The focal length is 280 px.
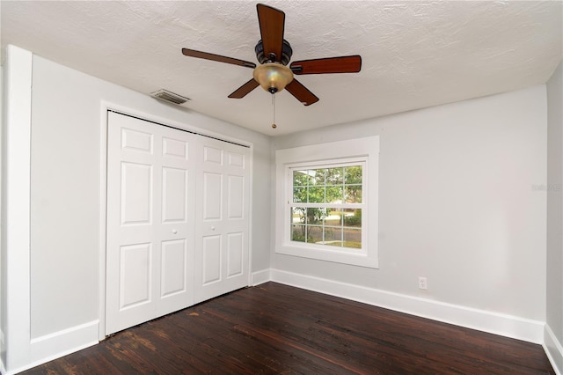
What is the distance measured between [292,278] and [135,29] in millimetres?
3348

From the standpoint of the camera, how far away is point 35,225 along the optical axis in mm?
2012

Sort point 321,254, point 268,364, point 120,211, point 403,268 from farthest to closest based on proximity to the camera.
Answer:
point 321,254 > point 403,268 > point 120,211 > point 268,364

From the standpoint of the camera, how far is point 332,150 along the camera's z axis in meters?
3.60

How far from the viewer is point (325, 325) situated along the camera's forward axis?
8.75 ft

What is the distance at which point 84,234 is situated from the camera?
89.5 inches

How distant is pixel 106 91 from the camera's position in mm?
2426

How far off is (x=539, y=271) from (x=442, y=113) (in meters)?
1.66

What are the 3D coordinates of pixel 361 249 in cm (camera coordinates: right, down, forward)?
(100, 78, 345)

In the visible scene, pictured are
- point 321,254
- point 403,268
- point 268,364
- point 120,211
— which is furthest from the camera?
point 321,254

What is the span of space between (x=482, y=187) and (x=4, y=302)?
159 inches

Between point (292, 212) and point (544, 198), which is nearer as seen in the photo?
point (544, 198)

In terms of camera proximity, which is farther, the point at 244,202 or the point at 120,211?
the point at 244,202

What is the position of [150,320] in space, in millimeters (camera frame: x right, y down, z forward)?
(-1288, 1314, 2715)

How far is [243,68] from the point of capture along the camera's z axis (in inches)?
83.2

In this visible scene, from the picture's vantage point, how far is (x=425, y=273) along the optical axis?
9.56ft

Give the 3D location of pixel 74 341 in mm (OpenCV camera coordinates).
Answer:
(-1645, 1219, 2188)

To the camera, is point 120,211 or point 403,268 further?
point 403,268

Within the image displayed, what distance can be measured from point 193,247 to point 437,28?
2931 mm

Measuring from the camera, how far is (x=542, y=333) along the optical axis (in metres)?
2.33

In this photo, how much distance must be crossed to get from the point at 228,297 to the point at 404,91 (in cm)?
298

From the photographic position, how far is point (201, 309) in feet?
9.93

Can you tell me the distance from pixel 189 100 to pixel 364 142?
2.06 metres
